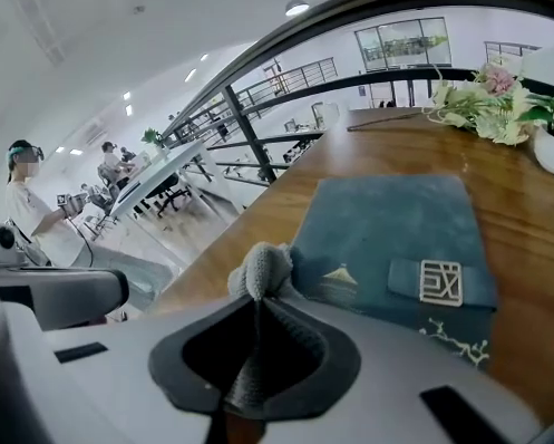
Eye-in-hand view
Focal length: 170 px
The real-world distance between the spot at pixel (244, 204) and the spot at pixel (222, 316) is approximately 1414 millimeters.
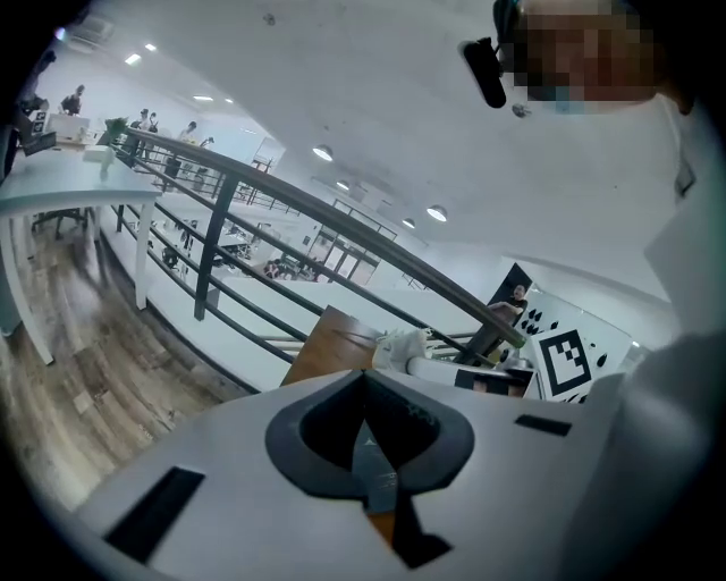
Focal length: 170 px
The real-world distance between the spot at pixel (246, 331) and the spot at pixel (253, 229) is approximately 500 millimeters.
